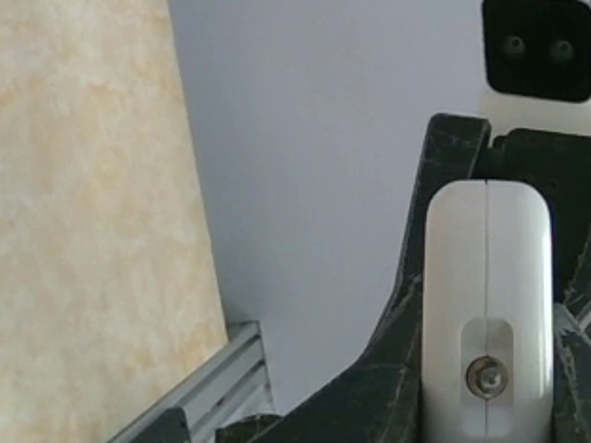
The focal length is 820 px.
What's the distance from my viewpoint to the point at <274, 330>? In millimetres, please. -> 909mm
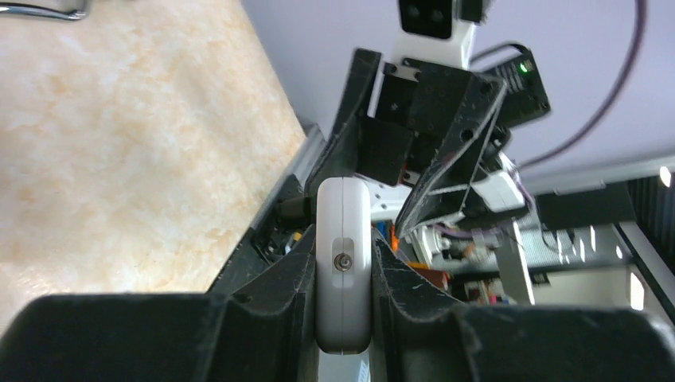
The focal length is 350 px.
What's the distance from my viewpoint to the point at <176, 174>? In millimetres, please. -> 436mm
